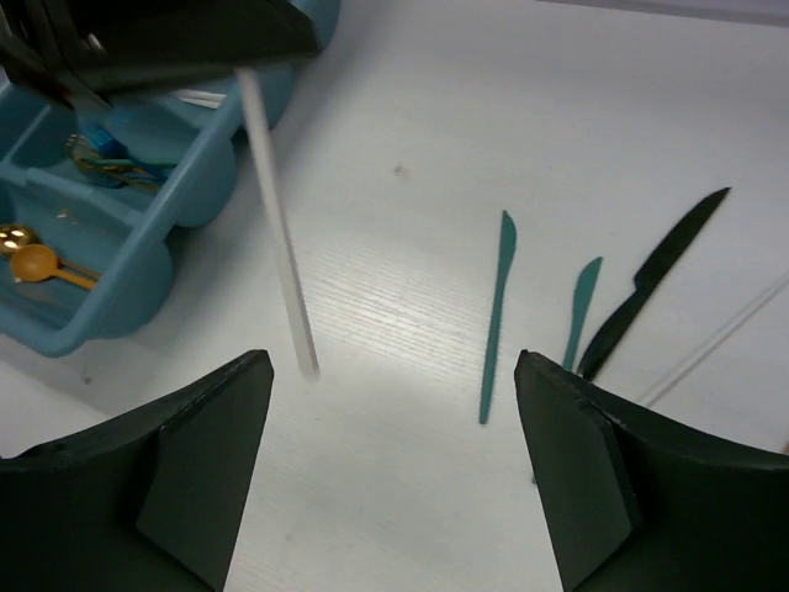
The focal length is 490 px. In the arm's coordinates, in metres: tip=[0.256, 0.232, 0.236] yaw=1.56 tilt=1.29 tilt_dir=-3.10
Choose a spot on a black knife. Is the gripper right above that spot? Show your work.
Black knife: at (651, 278)
Where the gripper would land: (456, 453)
Gap right in the image: about 0.161 m
Gap up in the image: about 0.126 m
Image right, in the arm's axes = (cos(yaw), sin(yaw)) = (cos(1.56), sin(1.56)) = (0.011, 1.000)
Image up, in the arm's axes = (-sin(yaw), cos(yaw)) = (-1.000, 0.011)
Move = gap right * image right + gap up * image up = 0.161 * (0.011, 1.000) + 0.126 * (-1.000, 0.011) = (-0.124, 0.162) m
Target = tip + move = (0.256, 0.232) + (-0.124, 0.162) = (0.132, 0.394) m
Length of the move = sqrt((-0.124)^2 + 0.162^2) = 0.204 m
Lined up (within 0.02 m)? 0.204 >= 0.02, so no
